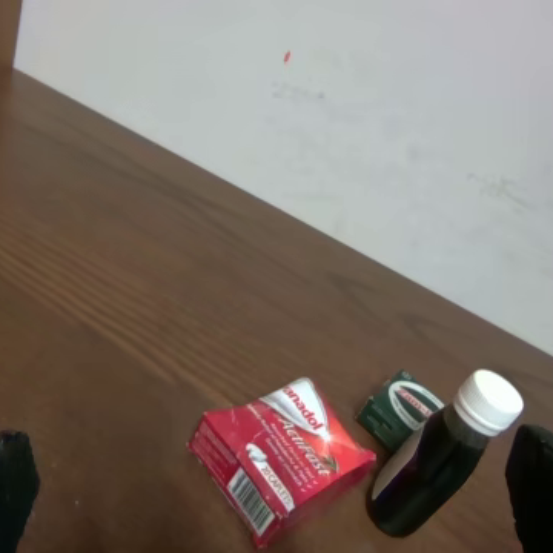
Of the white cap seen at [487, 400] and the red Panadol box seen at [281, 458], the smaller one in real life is the white cap.
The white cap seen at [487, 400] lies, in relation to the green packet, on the right side of it in the image.
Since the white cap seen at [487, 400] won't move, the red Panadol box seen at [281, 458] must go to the right in the image to meet it.
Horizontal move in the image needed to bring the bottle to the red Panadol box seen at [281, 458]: left.
